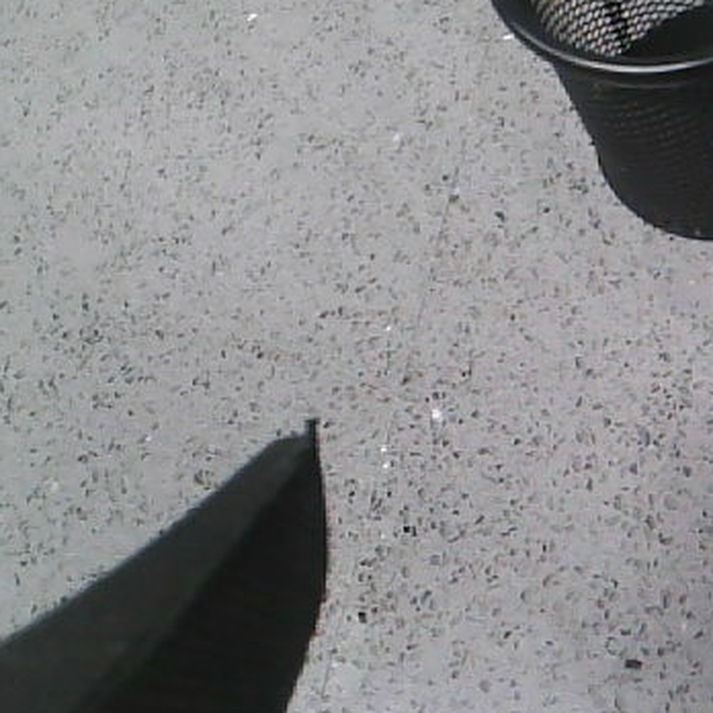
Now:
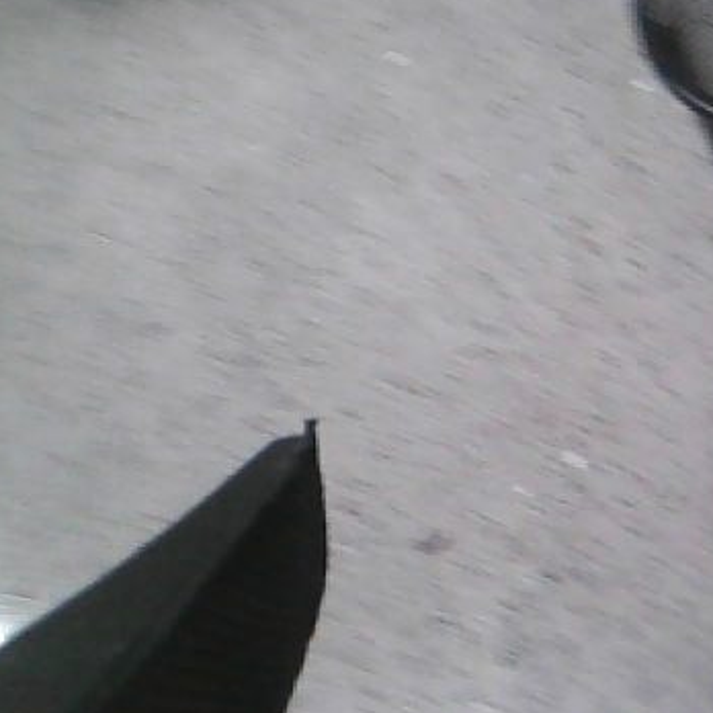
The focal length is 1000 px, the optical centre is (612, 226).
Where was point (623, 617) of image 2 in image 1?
[486, 570]
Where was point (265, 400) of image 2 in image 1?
[113, 376]
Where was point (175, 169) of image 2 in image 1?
[19, 139]
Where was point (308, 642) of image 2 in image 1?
on the gripper
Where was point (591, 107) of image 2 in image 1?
[454, 61]
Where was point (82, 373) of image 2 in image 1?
out of view
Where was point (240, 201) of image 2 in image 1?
[88, 170]
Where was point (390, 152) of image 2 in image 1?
[246, 114]
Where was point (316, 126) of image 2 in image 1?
[169, 89]
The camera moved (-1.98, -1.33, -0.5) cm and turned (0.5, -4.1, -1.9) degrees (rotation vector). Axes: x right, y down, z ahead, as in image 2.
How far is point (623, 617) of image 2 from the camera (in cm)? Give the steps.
In image 1: (486, 570)
Lens distortion: small
Corrected for the turn = (486, 570) rotated by (-0.5, 4.1, 1.9) degrees = (546, 574)
Parallax in x = 546 - 623 = -77 px
Pixels from centre = 546 - 612 = -66 px
Depth = (focal length * move right - pixels from centre * move ahead) / parallax = (1000 * (-1.98) - (-66) * (-0.5)) / (-77) = (-1980 - 33) / (-77) = -2013 / (-77) = 26.1 cm
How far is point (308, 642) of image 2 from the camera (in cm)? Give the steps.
In image 1: it moves with the camera, so can't triangulate
Estimated depth ~ 10.4 cm
